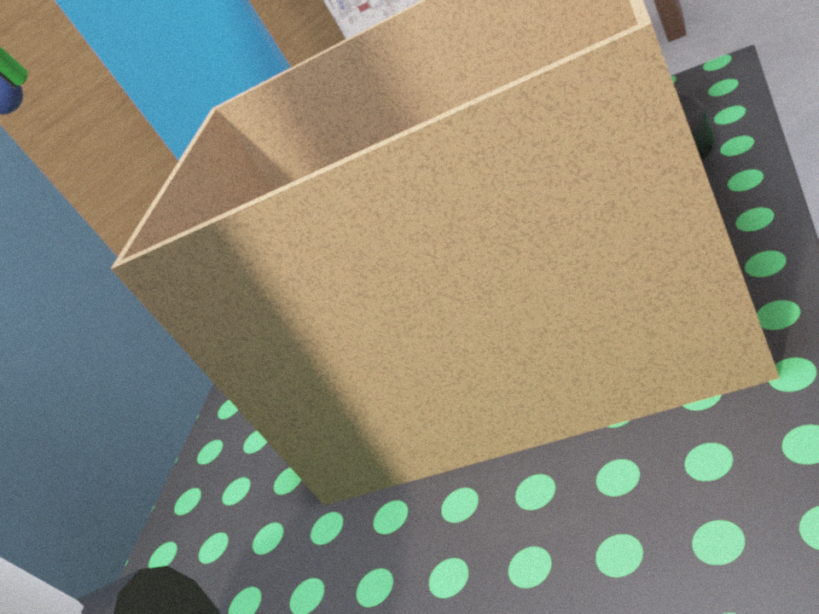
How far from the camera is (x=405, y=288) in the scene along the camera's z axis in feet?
1.43

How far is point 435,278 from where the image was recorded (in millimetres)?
430

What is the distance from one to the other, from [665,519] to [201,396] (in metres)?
0.82

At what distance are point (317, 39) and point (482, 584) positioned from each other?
413.7 centimetres

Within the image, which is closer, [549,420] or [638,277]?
[638,277]

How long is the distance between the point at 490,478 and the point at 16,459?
588 millimetres

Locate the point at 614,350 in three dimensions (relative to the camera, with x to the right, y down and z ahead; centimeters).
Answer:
(11.3, 2.4, 45.0)

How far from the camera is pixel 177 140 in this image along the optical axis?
205.0 cm

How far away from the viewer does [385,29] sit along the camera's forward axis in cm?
54.7

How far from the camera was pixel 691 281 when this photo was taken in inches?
16.39

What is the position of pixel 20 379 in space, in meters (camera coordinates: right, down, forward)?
(-0.423, 0.078, 0.890)

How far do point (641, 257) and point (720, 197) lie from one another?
0.22m

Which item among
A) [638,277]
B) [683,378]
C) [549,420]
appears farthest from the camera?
[549,420]

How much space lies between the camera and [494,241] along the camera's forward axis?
41.2cm

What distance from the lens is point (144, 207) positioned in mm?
3963

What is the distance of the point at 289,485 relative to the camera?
23.40 inches

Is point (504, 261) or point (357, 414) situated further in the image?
point (357, 414)

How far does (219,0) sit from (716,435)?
5.380 ft

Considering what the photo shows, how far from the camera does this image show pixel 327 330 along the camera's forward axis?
0.46 m

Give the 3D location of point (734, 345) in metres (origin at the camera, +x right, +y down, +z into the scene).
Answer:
(0.175, 0.021, 0.440)

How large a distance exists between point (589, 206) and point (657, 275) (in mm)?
55

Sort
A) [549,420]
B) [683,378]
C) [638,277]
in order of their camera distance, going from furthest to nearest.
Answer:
[549,420] → [683,378] → [638,277]

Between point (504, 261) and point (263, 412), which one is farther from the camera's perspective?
point (263, 412)
